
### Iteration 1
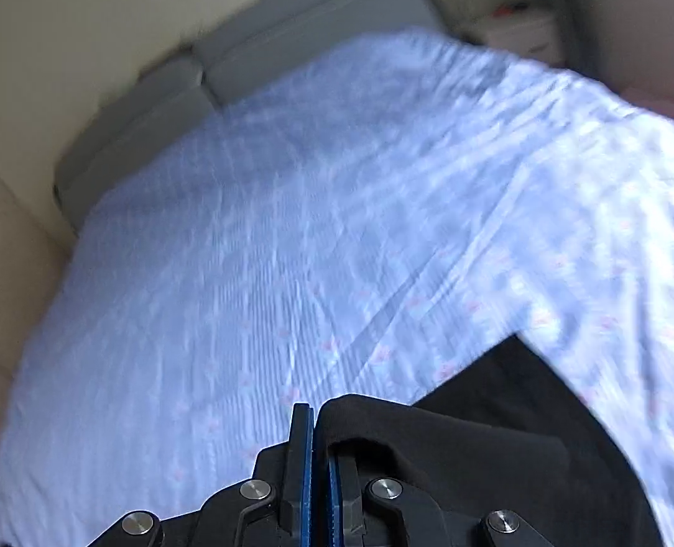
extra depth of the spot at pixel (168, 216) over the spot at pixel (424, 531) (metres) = 0.891
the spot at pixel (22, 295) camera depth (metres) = 1.433
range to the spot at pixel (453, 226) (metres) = 0.445
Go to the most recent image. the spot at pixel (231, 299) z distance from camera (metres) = 0.543

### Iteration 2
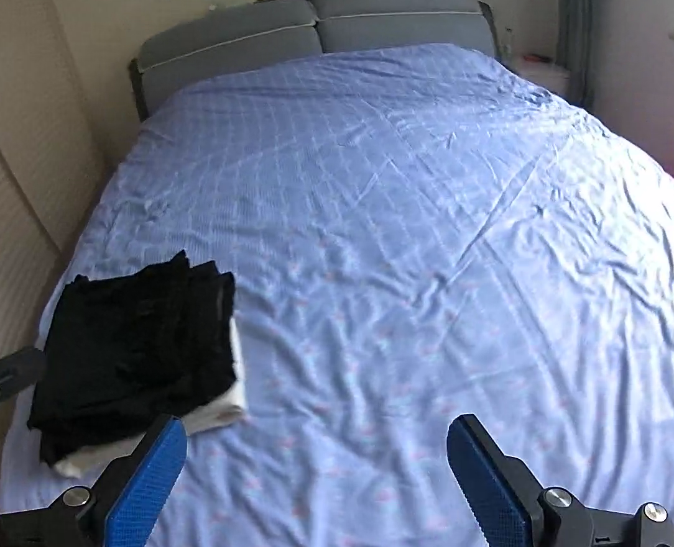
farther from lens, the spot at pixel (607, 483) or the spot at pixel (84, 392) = spot at pixel (84, 392)
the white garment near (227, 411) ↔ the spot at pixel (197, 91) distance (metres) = 1.413
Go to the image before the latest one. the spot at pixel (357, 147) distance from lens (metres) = 0.700
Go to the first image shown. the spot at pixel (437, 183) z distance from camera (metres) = 0.519
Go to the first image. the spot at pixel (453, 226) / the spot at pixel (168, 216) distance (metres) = 0.784
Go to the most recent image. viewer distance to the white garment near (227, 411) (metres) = 0.439
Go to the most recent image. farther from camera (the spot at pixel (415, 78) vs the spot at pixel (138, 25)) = spot at pixel (138, 25)
